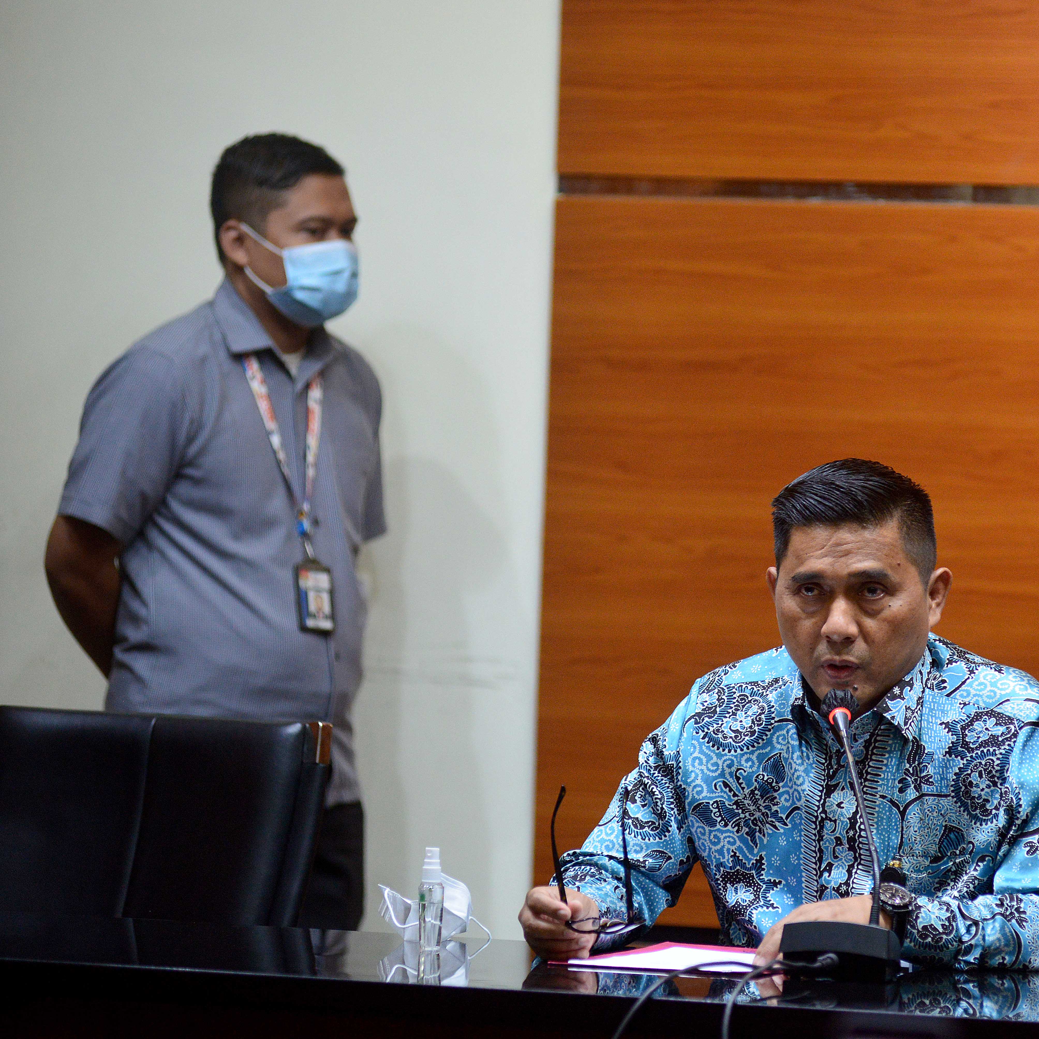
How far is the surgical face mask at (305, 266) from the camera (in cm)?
955.0
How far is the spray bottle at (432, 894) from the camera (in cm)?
710.0
